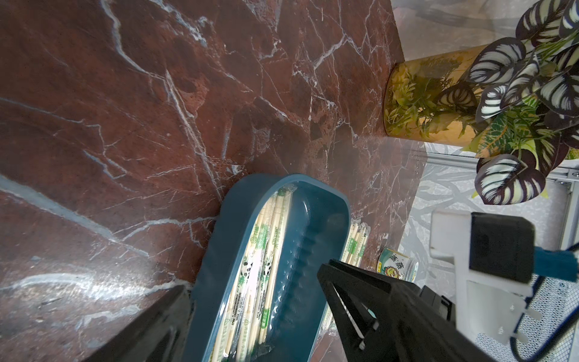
The distance from the camera to the point at column 51, row 334 is 13.0 cm.
The estimated depth of the point at column 169, row 149 from the camera is 15.6 cm.
Depth comparison of the point at column 104, row 175 and the point at column 394, row 56: the farther is the point at column 394, row 56.
In camera coordinates, the point at column 501, row 158 has a depth of 25.7 cm.
The depth of the point at column 99, row 124 is 12.7 cm.
The distance between the lens and the point at column 510, row 154 is 25.8 cm.
